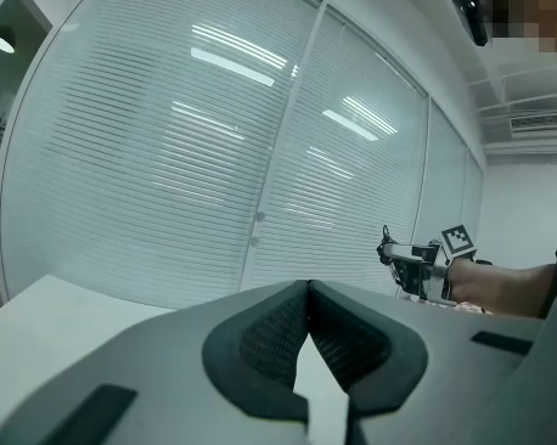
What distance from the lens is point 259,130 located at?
0.704 meters

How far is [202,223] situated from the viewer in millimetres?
707

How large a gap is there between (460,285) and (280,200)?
68.0cm

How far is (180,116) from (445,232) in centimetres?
88.7

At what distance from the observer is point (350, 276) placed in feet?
3.445

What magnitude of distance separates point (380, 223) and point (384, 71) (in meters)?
1.086

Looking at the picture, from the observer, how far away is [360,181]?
0.945 meters

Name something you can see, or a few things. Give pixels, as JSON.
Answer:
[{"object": "round lamp", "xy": [0, 41]}, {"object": "glass wall", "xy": [197, 164]}]

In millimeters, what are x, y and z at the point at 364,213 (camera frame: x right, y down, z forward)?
(499, -44, 998)

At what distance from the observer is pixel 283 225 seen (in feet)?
2.700

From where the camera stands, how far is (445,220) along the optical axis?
4.895 ft

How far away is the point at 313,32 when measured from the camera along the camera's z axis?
0.645 metres

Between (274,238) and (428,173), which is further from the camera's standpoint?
(428,173)

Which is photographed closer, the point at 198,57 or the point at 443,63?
the point at 198,57

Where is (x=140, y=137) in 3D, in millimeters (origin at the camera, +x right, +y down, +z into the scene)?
(-514, -283, 558)

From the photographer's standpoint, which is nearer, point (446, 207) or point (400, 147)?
point (400, 147)

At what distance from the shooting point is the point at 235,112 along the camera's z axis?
0.655 metres

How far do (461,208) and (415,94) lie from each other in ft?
5.467
